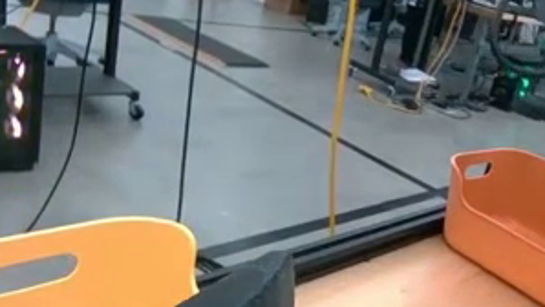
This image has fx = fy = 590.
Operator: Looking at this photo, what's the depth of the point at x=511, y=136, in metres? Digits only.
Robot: 3.377
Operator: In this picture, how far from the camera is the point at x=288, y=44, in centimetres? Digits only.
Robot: 448.8
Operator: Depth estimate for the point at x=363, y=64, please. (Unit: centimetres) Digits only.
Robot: 407.6
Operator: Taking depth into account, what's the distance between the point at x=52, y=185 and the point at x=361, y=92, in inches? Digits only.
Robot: 86.1
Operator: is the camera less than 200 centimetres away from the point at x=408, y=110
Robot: no
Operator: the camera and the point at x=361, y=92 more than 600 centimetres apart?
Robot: no
